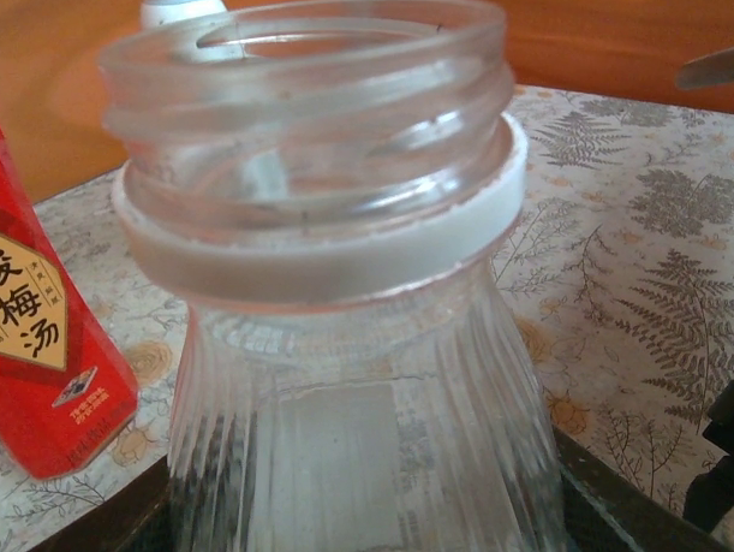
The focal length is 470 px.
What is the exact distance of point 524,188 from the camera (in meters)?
0.419

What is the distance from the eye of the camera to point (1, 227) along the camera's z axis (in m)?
0.167

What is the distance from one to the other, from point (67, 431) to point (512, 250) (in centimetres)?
29.2

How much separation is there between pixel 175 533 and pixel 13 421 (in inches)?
6.92

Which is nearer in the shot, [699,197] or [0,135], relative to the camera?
[0,135]

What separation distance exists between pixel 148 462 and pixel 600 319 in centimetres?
26.5

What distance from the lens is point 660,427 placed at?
0.228 metres

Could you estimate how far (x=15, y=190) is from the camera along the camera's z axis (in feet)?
0.557

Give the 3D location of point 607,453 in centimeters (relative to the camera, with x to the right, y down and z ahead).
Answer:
(11.3, 8.4, 21.9)

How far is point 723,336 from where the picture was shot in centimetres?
27.2

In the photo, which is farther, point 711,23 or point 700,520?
point 711,23

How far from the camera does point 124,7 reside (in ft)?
1.635

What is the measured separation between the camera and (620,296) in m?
0.303

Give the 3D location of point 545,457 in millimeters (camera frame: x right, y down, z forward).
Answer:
(29, 29, 74)

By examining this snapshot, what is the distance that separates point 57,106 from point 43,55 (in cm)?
4.7

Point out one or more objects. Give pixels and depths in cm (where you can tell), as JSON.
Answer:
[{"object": "red bottle", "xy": [45, 349], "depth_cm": 19.2}, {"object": "short bottle", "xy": [322, 263]}]

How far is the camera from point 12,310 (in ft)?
0.582

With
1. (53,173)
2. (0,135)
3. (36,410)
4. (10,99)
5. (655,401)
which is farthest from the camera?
(53,173)
